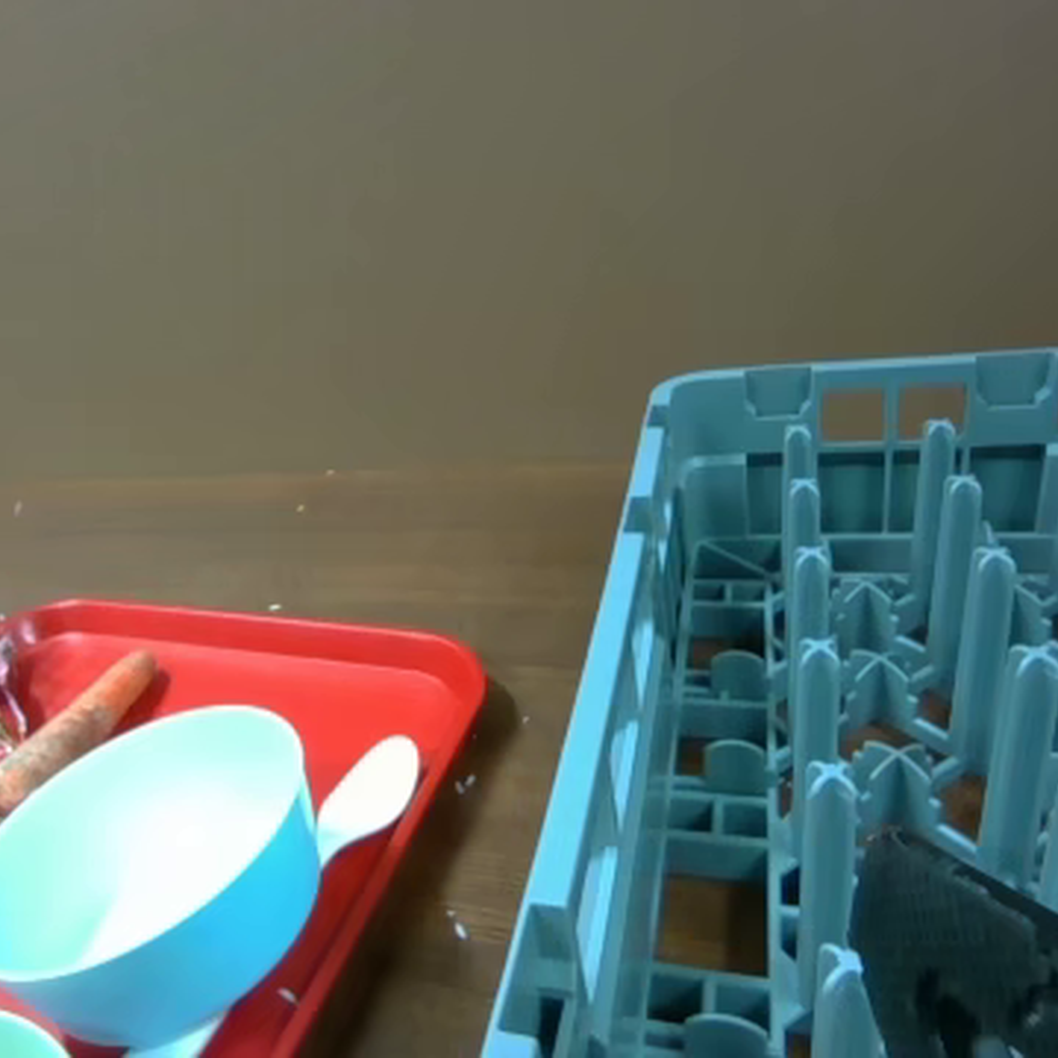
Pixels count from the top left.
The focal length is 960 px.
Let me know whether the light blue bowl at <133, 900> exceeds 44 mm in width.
Yes.
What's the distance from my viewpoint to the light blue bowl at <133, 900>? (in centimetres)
Roughly 34.1 cm.
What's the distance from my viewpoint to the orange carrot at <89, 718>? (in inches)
Roughly 16.4 in.
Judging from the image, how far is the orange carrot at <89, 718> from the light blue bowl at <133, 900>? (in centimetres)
Roughly 9.9 cm.
